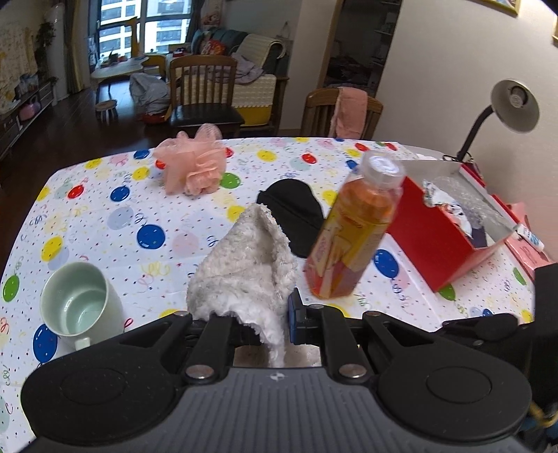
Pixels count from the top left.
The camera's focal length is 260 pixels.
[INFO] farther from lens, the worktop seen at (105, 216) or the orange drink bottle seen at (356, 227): The worktop
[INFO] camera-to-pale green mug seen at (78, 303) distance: 230 millimetres
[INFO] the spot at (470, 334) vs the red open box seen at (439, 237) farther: The red open box seen at (439, 237)
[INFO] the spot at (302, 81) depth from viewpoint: 1899 millimetres
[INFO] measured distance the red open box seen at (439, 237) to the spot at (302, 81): 2014 millimetres
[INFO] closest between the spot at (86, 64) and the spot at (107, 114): The spot at (107, 114)
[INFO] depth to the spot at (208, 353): 67 millimetres
